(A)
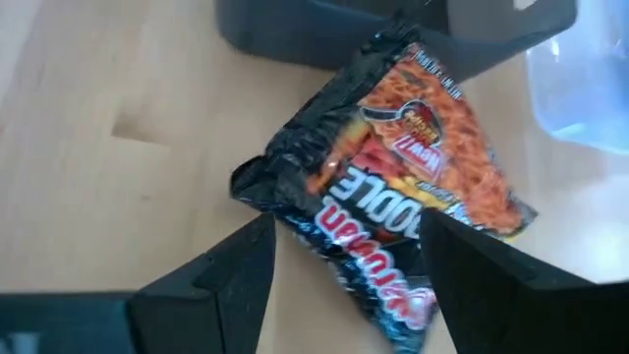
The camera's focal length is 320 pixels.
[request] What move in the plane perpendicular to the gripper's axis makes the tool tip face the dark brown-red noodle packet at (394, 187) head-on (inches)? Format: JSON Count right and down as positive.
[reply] {"right_in": 1.0, "down_in": -0.1}
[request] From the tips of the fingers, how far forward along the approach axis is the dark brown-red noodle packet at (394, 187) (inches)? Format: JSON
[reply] {"result_in": 1.4}
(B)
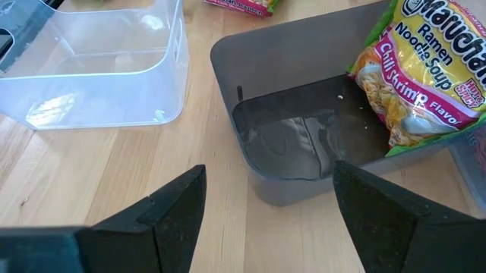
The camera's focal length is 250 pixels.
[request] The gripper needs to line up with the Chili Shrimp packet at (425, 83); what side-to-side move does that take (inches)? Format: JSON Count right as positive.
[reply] {"right_in": 5.1}
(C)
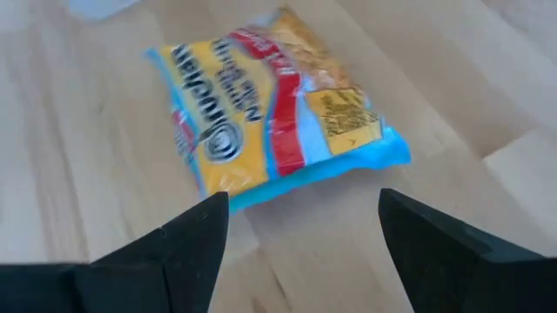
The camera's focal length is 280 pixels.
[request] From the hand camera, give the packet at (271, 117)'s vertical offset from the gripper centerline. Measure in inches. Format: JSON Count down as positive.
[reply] {"down_in": -0.8}
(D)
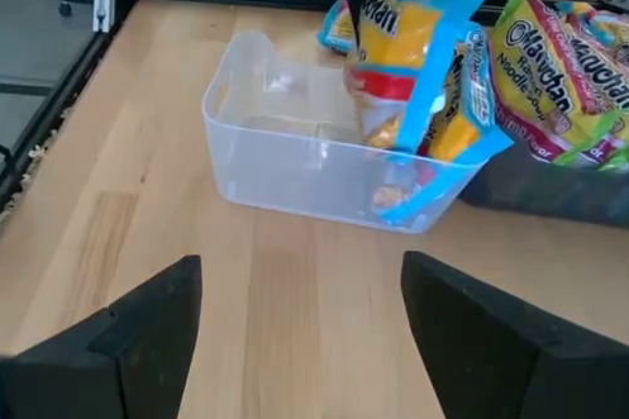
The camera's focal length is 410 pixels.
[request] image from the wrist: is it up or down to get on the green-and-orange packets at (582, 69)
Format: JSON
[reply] {"result": "up"}
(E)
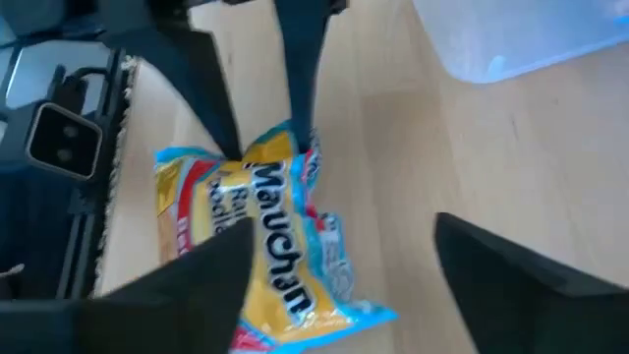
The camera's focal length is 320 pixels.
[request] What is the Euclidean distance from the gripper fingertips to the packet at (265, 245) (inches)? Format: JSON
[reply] {"result_in": 1.8}
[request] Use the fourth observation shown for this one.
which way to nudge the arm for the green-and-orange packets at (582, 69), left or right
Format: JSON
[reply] {"result": "right"}
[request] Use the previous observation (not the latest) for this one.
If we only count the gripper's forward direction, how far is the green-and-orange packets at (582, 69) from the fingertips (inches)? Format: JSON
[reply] {"result_in": 9.1}
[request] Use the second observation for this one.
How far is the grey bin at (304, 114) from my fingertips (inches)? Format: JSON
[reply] {"result_in": 6.7}
